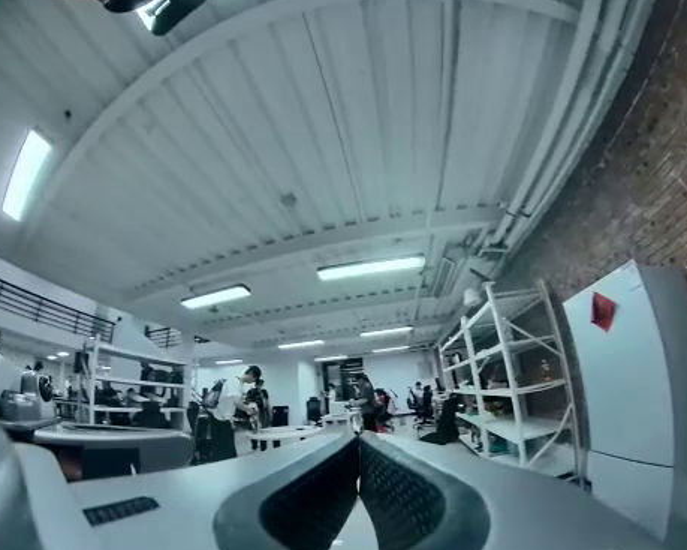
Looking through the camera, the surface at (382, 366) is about 5.43 meters away.
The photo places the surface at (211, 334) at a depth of 4.63 meters.
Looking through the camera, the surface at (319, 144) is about 1.64 meters away.
